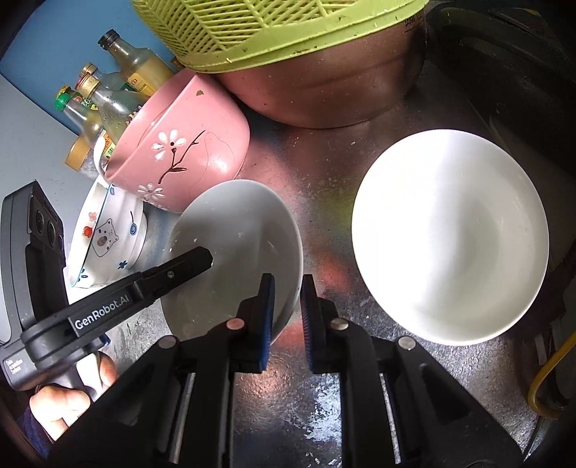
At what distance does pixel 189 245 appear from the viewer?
162 mm

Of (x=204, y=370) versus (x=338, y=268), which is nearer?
(x=204, y=370)

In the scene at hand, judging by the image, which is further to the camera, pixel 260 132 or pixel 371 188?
pixel 260 132

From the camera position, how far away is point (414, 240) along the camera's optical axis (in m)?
0.115

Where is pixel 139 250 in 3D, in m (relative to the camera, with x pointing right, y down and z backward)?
(-0.208, 0.032, -0.269)

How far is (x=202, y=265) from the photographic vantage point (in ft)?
0.506

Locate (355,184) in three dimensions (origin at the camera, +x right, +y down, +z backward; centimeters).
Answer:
(5.5, -3.4, -16.2)

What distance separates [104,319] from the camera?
6.3 centimetres

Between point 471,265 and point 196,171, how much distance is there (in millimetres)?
213

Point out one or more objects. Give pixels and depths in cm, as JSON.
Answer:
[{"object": "larger white bowl", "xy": [450, 238], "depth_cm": 10.8}]

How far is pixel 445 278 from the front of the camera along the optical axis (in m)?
0.103

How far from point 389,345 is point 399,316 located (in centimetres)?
1.4

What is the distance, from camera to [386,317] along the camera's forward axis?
0.118m

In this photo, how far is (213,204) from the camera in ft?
0.515

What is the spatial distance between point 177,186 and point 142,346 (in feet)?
0.686

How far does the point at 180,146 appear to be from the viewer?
149 millimetres

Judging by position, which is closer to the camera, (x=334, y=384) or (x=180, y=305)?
(x=334, y=384)

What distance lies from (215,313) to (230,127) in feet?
0.514
